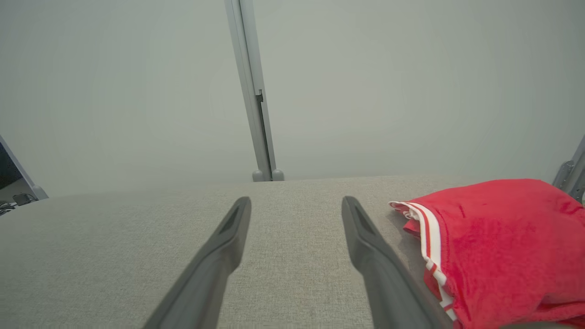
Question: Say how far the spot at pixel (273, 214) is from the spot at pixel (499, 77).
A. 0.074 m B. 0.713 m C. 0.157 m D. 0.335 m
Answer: B

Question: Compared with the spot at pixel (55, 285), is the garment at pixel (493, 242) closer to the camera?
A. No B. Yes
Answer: B

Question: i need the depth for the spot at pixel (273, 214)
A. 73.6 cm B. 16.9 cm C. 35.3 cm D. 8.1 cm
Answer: C

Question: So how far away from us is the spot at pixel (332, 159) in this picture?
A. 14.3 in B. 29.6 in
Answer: B

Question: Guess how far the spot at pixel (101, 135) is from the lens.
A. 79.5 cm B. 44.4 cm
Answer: A

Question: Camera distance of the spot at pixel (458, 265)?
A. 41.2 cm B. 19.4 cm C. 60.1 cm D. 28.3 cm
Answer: B

